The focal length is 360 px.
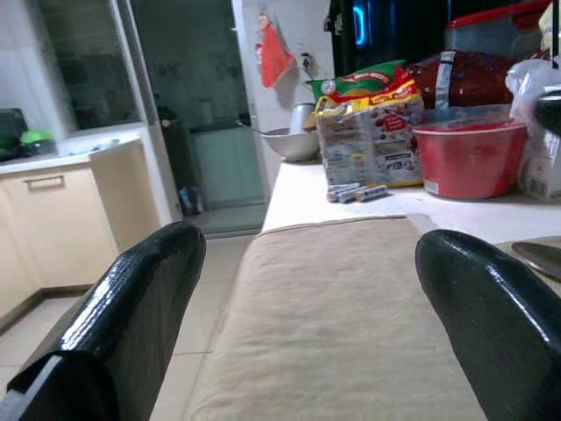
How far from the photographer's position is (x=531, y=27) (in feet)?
1.596

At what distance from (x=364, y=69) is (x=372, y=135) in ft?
0.528

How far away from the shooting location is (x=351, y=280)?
28.3 cm

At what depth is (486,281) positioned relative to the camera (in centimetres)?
7.3

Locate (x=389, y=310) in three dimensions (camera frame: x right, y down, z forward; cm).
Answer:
(7.1, 6.9, 23.9)

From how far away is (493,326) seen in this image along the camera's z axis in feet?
0.232

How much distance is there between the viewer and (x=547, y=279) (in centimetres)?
24.6

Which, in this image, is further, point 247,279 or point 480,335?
point 247,279

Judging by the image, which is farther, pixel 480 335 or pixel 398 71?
pixel 398 71

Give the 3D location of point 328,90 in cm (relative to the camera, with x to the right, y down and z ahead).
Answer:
(7.0, -19.5, 58.0)

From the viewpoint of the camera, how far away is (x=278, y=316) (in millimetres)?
250

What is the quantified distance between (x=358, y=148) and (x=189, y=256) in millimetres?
438

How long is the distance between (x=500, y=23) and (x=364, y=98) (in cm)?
22.2

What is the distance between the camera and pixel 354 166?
20.03 inches

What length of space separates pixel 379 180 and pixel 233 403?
15.31 inches

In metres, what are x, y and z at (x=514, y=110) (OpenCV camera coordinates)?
(0.246, -0.105, 0.377)

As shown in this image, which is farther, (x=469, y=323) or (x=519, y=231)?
(x=519, y=231)

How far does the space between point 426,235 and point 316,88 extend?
53.7 cm

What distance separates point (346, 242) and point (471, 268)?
27.5 centimetres

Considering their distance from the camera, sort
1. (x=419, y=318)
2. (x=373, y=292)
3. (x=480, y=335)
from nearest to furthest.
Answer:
(x=480, y=335)
(x=419, y=318)
(x=373, y=292)

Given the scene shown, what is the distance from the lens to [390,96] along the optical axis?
49.0 cm

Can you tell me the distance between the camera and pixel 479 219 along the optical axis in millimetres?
364

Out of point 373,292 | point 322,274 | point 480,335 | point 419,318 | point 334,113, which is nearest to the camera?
point 480,335
